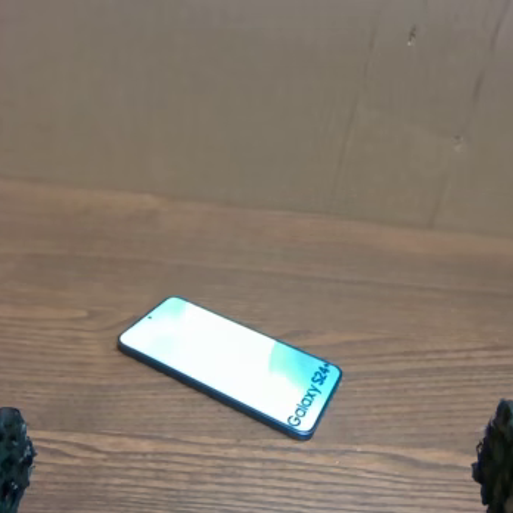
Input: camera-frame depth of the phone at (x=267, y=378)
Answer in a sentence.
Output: The camera sees the phone at (x=267, y=378) at a depth of 342 mm.
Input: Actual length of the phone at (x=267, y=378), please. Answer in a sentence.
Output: The real-world length of the phone at (x=267, y=378) comes to approximately 156 mm.
